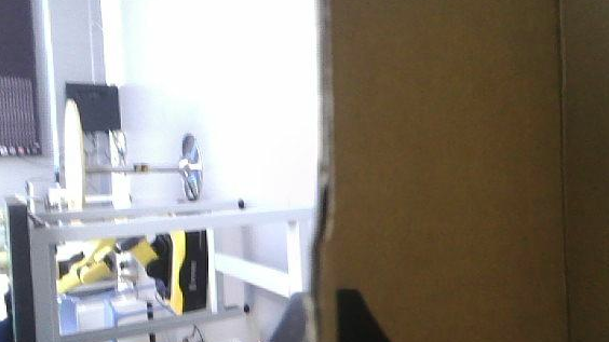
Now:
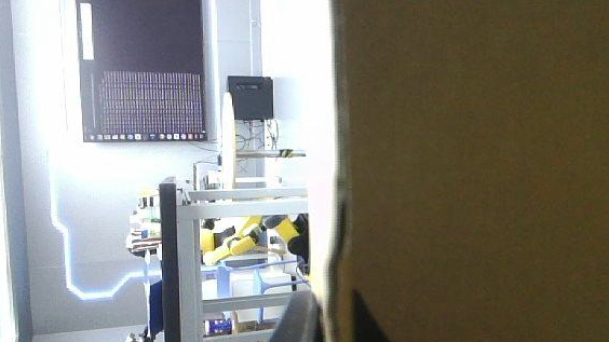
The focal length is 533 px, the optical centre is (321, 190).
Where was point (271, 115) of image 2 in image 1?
[118, 127]
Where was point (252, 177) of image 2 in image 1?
[98, 196]
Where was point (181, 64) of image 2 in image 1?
[7, 68]
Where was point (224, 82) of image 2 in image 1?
[60, 89]
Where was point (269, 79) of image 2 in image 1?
[114, 87]
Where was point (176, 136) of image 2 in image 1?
[3, 150]
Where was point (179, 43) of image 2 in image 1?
[5, 46]
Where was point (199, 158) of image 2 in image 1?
[32, 174]
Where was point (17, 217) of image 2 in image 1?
out of view
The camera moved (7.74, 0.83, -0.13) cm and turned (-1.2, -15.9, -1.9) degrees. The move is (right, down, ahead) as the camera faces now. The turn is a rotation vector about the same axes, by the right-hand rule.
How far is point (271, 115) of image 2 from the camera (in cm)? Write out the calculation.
Match in image 1: (118, 127)
Lens distortion: small
Without the rotation = (118, 127) rotated by (1.2, 15.9, 1.9) degrees = (277, 116)
Disparity in x = 277 - 271 = 6 px, too small to triangulate
Depth: about 638.9 cm
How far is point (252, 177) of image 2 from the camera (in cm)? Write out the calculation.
Match in image 1: (98, 196)
Lens distortion: small
Without the rotation = (98, 196) rotated by (1.2, 15.9, 1.9) degrees = (257, 180)
Disparity in x = 257 - 252 = 5 px, too small to triangulate
Depth: about 600.1 cm
